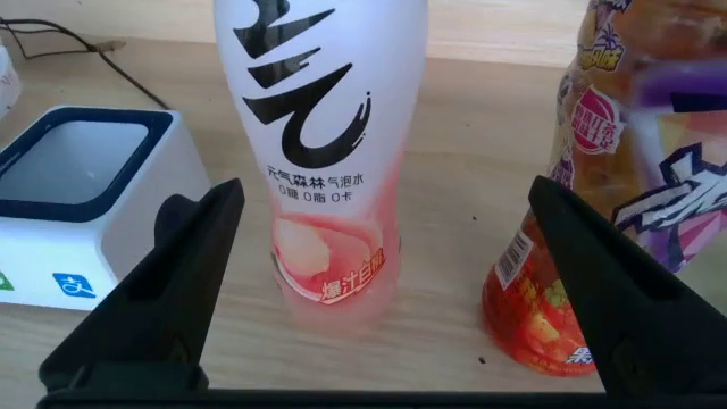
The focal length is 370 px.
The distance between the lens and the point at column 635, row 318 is 7 centimetres.
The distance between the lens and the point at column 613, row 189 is 11 centimetres.
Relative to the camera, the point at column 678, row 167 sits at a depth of 9 centimetres.
